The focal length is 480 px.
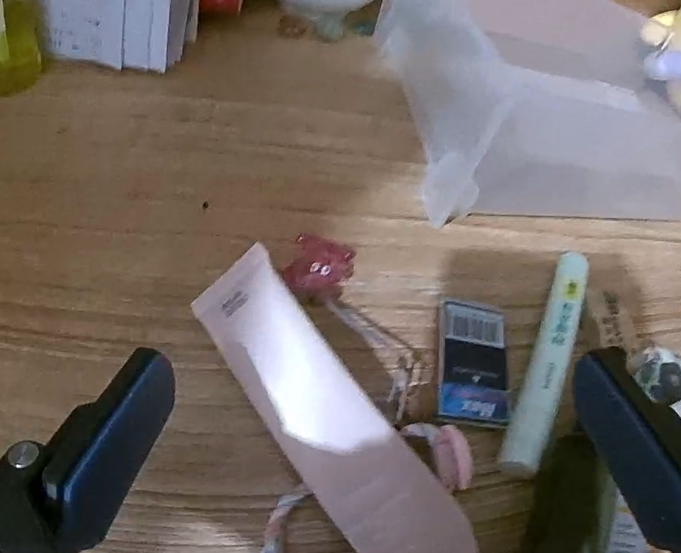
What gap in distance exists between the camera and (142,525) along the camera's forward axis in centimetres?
12.3

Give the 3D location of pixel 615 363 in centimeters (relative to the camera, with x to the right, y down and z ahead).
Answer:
(6.1, 2.1, 9.5)

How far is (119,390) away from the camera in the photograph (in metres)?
0.089

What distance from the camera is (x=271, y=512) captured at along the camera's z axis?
0.440 ft

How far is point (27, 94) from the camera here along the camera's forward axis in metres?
0.205

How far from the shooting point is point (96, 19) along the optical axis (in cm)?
20.0

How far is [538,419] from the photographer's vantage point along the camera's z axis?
0.151m

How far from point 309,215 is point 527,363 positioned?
0.108 metres

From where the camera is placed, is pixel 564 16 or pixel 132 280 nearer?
pixel 132 280

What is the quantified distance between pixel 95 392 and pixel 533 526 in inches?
6.04

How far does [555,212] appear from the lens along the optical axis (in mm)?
227

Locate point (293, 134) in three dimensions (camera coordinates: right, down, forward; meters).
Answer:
(-0.023, -0.068, 0.226)

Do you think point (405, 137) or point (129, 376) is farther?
point (405, 137)

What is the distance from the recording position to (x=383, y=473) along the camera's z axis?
0.429 feet

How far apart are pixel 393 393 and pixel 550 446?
0.209 ft

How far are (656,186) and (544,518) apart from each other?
0.600 ft

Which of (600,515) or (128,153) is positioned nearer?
(600,515)

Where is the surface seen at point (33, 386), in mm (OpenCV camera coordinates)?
(-103, 40, 136)

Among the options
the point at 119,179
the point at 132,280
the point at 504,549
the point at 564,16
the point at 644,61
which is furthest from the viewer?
the point at 644,61

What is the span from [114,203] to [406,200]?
12.9cm

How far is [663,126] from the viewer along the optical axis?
173mm

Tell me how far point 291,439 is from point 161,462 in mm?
42

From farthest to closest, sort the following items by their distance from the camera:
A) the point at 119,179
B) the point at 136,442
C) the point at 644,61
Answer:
the point at 644,61
the point at 119,179
the point at 136,442
